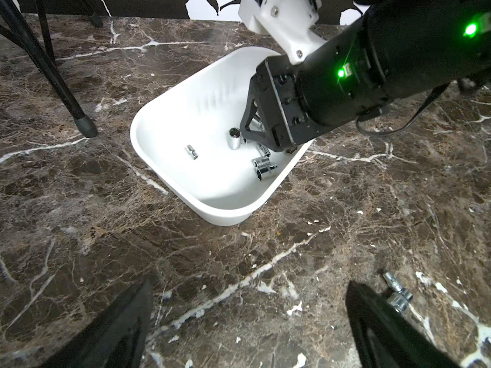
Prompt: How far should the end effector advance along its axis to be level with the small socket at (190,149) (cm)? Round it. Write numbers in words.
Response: Twenty centimetres.

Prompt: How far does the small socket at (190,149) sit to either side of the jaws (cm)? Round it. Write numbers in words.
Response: Left by eight centimetres.

